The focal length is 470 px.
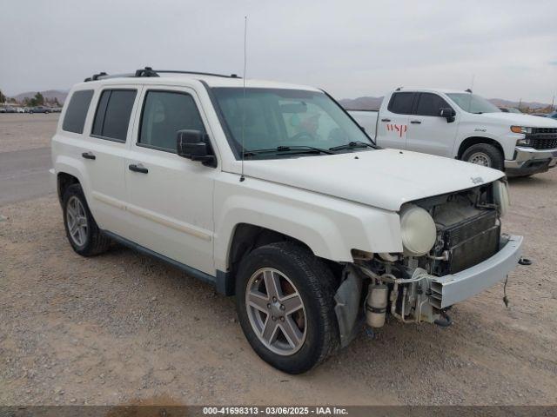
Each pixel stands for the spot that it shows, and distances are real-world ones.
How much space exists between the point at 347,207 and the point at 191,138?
1.27m

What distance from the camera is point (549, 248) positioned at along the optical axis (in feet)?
18.7

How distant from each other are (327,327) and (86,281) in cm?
285

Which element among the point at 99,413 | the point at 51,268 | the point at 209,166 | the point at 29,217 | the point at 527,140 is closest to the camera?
the point at 99,413

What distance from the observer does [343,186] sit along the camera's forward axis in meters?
2.79

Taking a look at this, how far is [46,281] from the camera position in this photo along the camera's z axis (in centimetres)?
461

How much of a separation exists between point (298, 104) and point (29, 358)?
2.92 m

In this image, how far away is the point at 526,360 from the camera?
132 inches

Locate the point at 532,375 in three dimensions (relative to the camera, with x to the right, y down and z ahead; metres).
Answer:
(1.73, 1.14, 3.19)

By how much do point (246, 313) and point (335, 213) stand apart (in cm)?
114

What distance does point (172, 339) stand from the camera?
11.8ft

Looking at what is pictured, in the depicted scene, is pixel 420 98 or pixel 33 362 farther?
pixel 420 98

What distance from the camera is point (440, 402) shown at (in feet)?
9.58

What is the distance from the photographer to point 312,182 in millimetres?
2914

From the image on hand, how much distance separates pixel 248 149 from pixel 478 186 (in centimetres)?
164

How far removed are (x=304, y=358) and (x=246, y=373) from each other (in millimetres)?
449

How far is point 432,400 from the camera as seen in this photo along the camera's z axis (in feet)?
9.66

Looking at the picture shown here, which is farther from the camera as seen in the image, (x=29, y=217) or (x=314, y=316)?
(x=29, y=217)

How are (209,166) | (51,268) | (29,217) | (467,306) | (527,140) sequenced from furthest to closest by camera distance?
(527,140)
(29,217)
(51,268)
(467,306)
(209,166)

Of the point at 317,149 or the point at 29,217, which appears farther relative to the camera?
the point at 29,217

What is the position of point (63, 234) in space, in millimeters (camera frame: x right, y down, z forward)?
(-2849, 340, 6172)

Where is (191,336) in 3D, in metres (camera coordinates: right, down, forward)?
(-0.68, 1.00, 3.64)

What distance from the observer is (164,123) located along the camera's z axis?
13.0 feet
